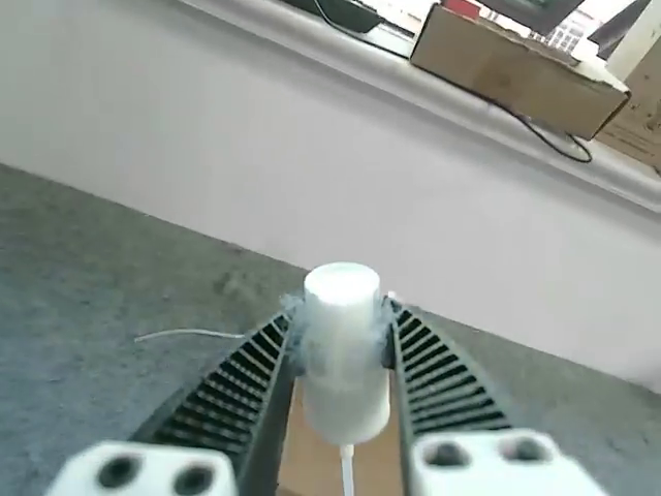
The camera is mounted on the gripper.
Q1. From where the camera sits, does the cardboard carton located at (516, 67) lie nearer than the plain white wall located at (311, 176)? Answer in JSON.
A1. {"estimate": true}

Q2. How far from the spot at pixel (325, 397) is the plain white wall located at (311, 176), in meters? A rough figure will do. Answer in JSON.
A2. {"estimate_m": 0.38}

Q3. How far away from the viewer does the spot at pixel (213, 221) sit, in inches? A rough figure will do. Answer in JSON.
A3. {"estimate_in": 21}

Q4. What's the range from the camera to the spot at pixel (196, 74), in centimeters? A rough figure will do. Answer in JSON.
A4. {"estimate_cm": 44}

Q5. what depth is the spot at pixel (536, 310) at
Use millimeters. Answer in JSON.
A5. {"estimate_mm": 577}

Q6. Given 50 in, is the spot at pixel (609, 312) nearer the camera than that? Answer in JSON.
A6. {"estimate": true}

